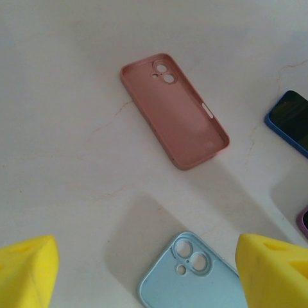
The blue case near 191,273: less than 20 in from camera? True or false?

True.

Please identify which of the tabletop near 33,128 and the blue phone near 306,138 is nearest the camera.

tabletop

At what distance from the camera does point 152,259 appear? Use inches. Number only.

9

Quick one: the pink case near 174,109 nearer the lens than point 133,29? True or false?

True.

